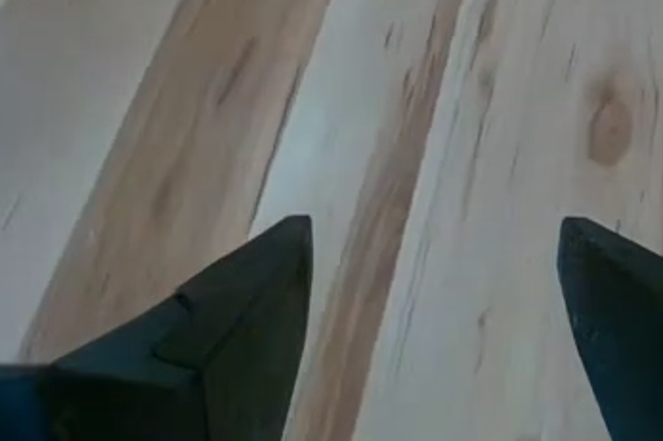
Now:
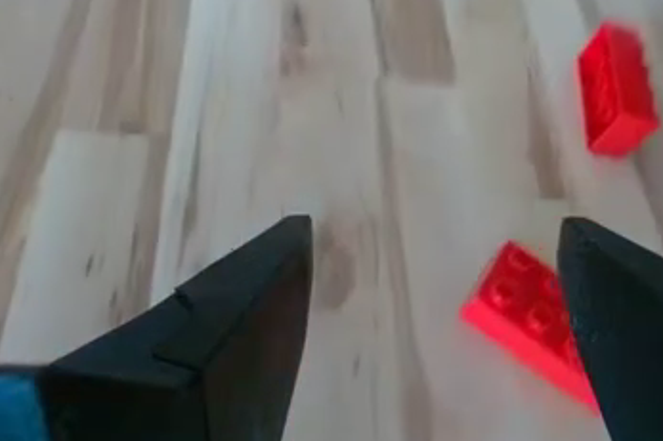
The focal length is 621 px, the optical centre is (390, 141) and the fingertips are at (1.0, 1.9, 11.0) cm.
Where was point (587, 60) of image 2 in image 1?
out of view
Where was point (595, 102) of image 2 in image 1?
out of view
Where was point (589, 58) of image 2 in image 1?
out of view
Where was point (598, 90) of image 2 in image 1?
out of view
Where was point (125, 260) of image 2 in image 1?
[422, 44]
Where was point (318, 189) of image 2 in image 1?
[610, 39]
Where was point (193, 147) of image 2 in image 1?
out of view
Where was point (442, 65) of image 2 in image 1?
out of view
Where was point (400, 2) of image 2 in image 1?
out of view
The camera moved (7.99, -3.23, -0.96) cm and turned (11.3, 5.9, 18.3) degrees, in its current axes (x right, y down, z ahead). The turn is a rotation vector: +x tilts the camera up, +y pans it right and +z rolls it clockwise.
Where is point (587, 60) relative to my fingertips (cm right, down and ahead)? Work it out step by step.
Same point in image 1: out of view, so can't triangulate
Depth ≈ 32.7 cm
Right of the camera = (x - centre x) * depth / focal length = (587 - 390) * 32.7 / 621 = 10.4 cm
Down from the camera = (y - centre y) * depth / focal length = (60 - 141) * 32.7 / 621 = -4.3 cm
Offset = (right, down, depth) - fingertips = (10.4, -4.3, 32.7) - (1.0, 1.9, 11.0) = (9.4, -6.2, 21.7) cm
Between the fingers? no
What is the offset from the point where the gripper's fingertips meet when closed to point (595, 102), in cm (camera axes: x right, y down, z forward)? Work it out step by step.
Same point in image 1: out of view, so can't triangulate
Depth ≈ 31.0 cm
Right of the camera = (x - centre x) * depth / focal length = (595 - 390) * 31.0 / 621 = 10.2 cm
Down from the camera = (y - centre y) * depth / focal length = (102 - 141) * 31.0 / 621 = -1.9 cm
Offset = (right, down, depth) - fingertips = (10.2, -1.9, 31.0) - (1.0, 1.9, 11.0) = (9.2, -3.8, 20.0) cm
Between the fingers? no
